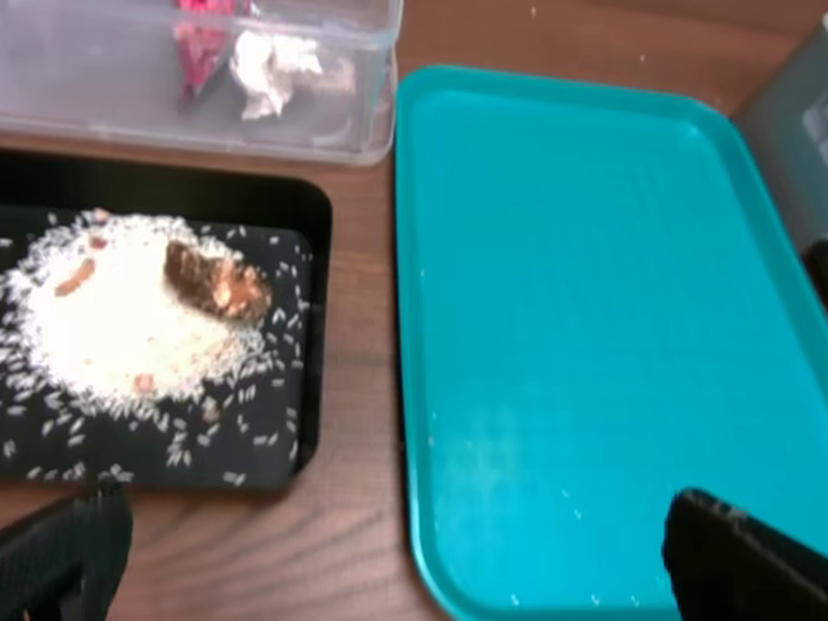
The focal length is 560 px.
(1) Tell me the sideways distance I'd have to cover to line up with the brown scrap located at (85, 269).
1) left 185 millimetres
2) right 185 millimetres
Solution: 1)
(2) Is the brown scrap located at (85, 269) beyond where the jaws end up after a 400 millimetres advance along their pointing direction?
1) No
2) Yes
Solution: 1)
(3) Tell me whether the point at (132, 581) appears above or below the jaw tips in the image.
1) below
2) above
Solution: 1)
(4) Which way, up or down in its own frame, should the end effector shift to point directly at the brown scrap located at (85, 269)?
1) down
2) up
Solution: 1)
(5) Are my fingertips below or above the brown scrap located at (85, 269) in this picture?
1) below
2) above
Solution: 1)
